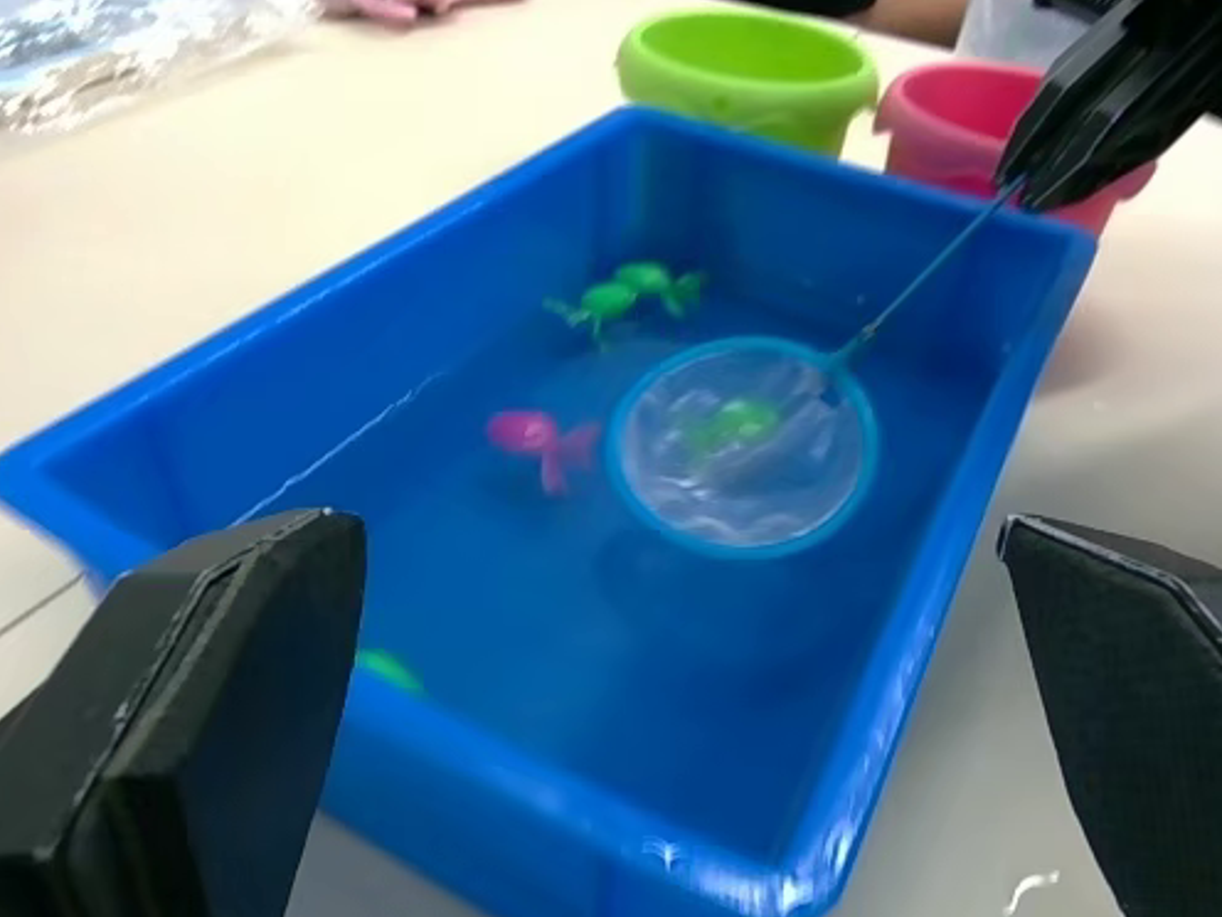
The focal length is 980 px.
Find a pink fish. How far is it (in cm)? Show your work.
Position in the image: (526, 435)
Endpoints: (488, 440), (589, 463)
Span in the image = sqrt((589 - 488)^2 + (463 - 440)^2) = 104 px
Real span ≈ 3.5 cm
Depth = focal length * real span / span in the image = 980 * 3.5 / 104 = 33.0 cm
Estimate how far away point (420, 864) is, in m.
0.222
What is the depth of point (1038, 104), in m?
0.280
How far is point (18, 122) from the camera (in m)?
0.541
